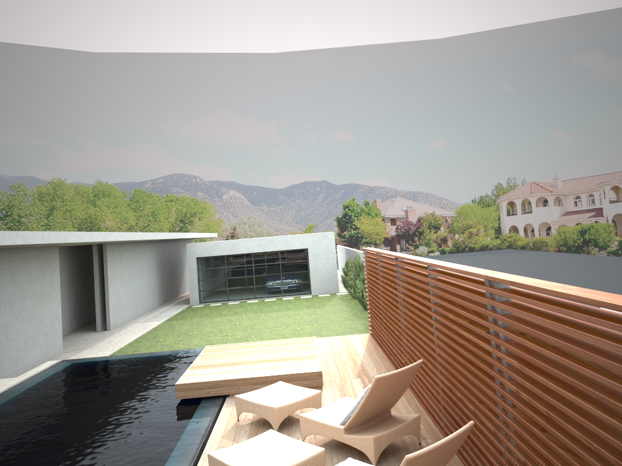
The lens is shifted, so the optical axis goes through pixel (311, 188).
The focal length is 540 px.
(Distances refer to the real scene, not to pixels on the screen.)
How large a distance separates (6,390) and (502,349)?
326 inches

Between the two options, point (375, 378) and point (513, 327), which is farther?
point (375, 378)

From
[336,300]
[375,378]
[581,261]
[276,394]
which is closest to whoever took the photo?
[375,378]

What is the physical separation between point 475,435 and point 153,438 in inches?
140

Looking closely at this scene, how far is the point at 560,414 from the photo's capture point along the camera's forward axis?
2.89m

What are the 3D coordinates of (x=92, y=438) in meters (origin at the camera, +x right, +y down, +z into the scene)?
(-2.49, 2.87, 6.13)

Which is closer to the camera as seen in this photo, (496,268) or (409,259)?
(409,259)

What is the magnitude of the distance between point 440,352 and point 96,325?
629 inches

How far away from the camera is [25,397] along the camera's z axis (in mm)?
8183

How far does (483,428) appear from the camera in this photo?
4.11 metres

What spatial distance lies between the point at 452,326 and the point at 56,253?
12.9 metres

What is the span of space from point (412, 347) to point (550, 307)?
13.3 ft

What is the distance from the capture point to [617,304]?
2213 millimetres

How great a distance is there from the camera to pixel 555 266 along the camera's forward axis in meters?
33.6

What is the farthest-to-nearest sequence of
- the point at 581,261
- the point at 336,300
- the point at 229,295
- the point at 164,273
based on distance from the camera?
the point at 581,261 → the point at 164,273 → the point at 229,295 → the point at 336,300

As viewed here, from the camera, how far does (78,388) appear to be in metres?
8.44

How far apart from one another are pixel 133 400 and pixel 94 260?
39.7 ft

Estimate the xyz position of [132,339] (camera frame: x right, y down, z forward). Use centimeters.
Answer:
(-535, 455, 1610)

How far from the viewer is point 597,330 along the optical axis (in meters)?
2.53

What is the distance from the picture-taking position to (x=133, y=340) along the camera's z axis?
16.0 m

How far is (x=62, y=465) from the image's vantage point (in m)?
5.43

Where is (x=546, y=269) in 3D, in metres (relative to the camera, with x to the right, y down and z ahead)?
(14.16, 4.87, 32.22)

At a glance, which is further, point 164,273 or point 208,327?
point 164,273
